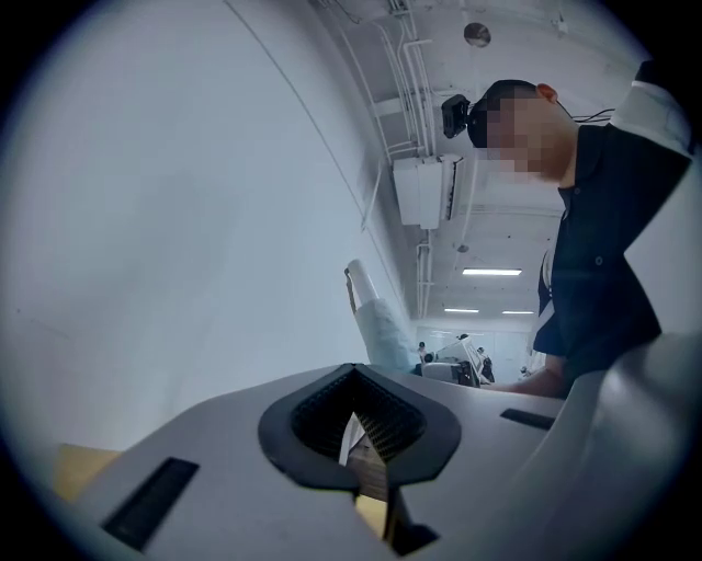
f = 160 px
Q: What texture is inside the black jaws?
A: Rows of small ridges
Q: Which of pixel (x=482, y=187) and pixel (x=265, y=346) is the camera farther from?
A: pixel (x=482, y=187)
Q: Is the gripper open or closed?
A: It is slightly open, with a narrow gap between the jaw tips.
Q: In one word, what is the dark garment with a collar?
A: Shirt
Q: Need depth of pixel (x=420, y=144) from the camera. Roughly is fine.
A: 1.4 meters
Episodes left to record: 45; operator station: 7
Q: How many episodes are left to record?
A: 45 episodes
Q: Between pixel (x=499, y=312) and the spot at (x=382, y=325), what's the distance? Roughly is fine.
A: 7.9 meters
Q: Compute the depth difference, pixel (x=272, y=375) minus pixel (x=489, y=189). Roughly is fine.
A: -1.4 meters
